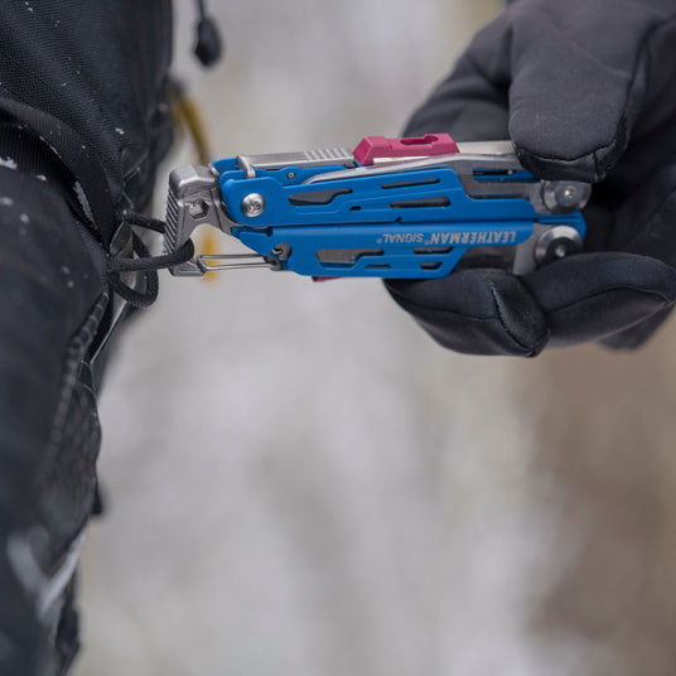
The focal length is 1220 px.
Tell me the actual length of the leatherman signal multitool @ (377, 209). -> 0.11 m, roughly.
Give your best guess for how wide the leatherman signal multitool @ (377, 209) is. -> That'd be about 0.04 m.
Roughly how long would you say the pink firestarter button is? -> About 0.03 m.
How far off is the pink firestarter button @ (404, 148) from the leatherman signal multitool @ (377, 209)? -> Best guess: 0.02 m.
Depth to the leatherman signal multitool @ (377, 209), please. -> 0.33 m.
